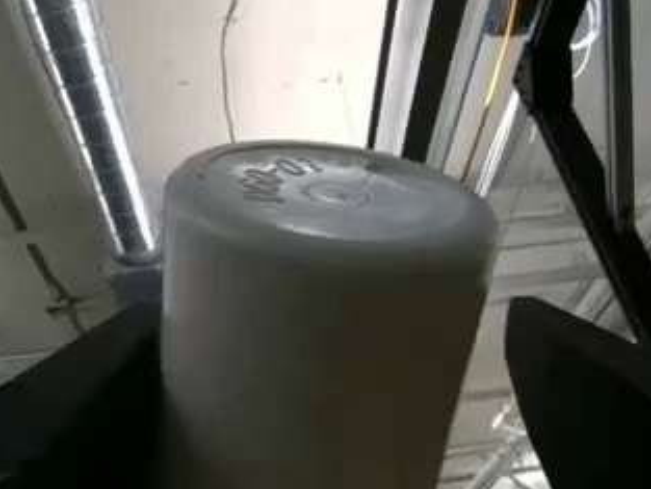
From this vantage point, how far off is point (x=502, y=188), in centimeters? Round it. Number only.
309

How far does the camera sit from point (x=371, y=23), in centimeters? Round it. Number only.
231

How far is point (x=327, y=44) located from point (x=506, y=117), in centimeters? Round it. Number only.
78

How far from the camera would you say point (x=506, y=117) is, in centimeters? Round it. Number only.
265

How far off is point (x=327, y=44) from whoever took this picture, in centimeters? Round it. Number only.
235

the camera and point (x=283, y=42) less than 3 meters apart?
yes

